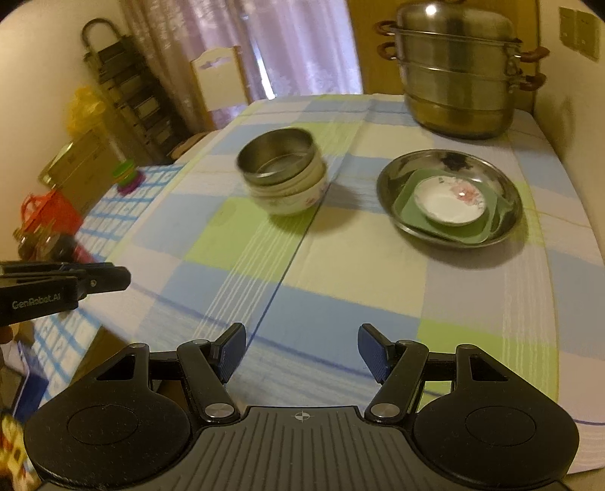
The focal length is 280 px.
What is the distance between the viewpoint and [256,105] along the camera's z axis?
0.803 m

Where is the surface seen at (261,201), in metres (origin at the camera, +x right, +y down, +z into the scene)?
(-0.056, -0.084, 0.380)

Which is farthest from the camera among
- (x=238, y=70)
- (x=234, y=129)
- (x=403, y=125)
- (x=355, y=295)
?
(x=238, y=70)

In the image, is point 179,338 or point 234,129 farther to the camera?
point 234,129

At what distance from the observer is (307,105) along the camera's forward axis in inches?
27.84

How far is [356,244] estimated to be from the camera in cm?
36.7

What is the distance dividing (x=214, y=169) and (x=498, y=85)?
612mm

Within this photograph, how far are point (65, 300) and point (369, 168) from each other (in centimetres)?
46.7

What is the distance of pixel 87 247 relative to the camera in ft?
3.560

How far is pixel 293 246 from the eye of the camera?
1.286 feet

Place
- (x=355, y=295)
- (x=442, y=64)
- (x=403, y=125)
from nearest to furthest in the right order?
(x=355, y=295) < (x=442, y=64) < (x=403, y=125)

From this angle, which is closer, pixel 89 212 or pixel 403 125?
pixel 403 125

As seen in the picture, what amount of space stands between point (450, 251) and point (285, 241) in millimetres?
225

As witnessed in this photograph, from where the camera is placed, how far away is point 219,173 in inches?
22.31

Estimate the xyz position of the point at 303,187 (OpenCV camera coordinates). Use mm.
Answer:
(3, -99, 363)

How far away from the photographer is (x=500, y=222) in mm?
301

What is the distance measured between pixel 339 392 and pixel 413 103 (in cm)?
55.4

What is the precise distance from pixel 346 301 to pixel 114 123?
7.202ft

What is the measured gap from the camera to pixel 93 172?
130.3 centimetres

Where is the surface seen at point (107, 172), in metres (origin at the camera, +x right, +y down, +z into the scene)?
(-1.210, -0.566, 1.400)

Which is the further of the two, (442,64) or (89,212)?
(89,212)

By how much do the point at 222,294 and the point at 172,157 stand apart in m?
2.057

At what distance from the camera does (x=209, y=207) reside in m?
0.496
